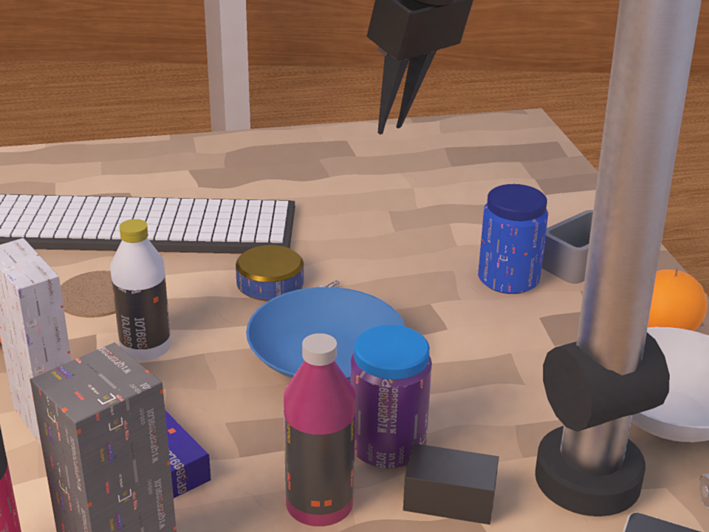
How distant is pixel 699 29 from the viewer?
4.291m

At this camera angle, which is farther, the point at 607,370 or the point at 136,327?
the point at 136,327

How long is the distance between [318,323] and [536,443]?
12.09 inches

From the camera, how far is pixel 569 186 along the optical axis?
1.619 m

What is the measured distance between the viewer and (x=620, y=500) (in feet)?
3.367

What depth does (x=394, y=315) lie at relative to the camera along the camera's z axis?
4.139 feet

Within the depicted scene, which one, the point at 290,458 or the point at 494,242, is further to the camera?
the point at 494,242

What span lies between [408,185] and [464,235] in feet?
0.535

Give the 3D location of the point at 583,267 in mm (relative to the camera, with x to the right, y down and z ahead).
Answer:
(290, 1, 1379)

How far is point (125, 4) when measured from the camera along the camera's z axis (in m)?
4.274

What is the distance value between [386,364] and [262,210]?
0.532m

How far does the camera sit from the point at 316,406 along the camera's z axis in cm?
95.0

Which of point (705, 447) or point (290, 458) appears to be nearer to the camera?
point (290, 458)

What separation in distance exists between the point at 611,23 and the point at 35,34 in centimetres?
228.7

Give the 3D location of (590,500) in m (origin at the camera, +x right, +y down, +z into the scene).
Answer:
(0.222, 0.220, 1.022)

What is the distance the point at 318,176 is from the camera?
1.632 meters

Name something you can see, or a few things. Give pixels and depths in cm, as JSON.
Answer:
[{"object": "block", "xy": [450, 483], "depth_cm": 100.9}, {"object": "can", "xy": [269, 272], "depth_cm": 133.4}]

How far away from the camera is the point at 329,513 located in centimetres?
101.3
